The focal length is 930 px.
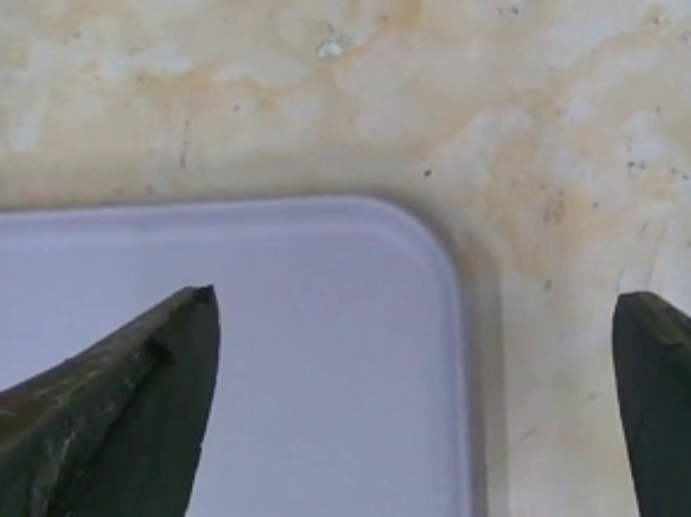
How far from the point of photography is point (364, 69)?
0.947ft

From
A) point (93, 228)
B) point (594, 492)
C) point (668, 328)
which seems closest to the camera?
point (668, 328)

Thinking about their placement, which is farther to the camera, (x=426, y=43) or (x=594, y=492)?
(x=426, y=43)

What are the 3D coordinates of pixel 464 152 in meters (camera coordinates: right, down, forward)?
(0.036, -0.032, 0.278)

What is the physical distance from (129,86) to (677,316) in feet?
0.740

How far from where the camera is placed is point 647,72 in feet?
0.866

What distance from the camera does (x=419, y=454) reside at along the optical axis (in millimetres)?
274

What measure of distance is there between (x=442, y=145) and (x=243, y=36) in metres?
0.076

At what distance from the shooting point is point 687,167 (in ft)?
0.850

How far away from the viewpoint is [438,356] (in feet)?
0.898

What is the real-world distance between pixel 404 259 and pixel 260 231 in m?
0.047

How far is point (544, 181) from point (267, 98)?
0.302ft

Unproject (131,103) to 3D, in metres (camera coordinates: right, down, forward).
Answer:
(-0.070, -0.051, 0.311)

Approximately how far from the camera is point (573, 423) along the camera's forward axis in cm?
26.5

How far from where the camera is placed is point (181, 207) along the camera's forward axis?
296 millimetres

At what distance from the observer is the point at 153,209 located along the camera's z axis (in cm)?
29.9

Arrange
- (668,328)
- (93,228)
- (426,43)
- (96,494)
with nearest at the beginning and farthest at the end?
(96,494)
(668,328)
(426,43)
(93,228)

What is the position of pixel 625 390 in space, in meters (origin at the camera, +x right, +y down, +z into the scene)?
(0.043, 0.020, 0.140)

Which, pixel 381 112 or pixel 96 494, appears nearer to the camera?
pixel 96 494

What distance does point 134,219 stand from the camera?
0.302 metres

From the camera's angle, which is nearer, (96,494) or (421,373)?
(96,494)

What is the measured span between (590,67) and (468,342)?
0.089 meters

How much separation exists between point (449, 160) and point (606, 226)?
0.051m
